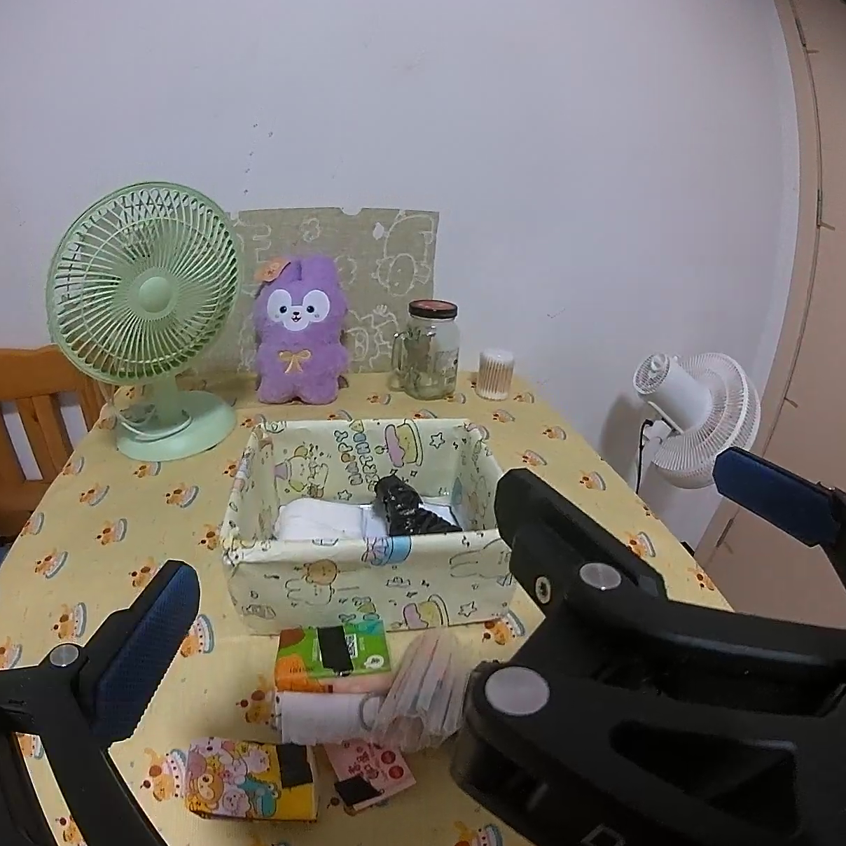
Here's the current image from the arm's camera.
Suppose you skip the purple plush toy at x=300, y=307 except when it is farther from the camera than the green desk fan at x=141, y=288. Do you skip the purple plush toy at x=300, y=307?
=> no
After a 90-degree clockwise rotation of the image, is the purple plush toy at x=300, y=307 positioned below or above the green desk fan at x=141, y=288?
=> below
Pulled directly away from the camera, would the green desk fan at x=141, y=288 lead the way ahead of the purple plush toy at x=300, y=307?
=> no
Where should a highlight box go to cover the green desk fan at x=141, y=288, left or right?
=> left
